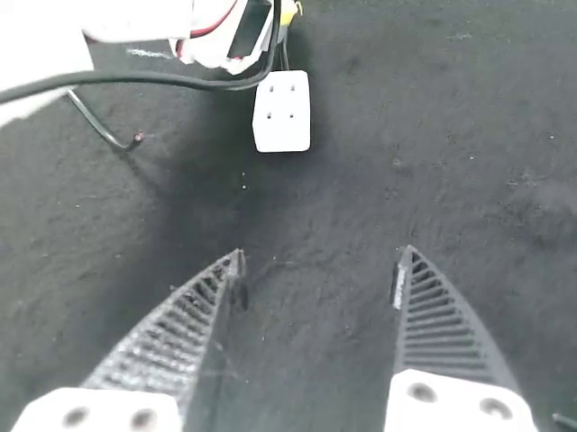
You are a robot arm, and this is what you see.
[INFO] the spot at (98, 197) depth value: 22.4 cm
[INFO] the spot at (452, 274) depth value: 18.5 cm
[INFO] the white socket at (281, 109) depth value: 21.9 cm
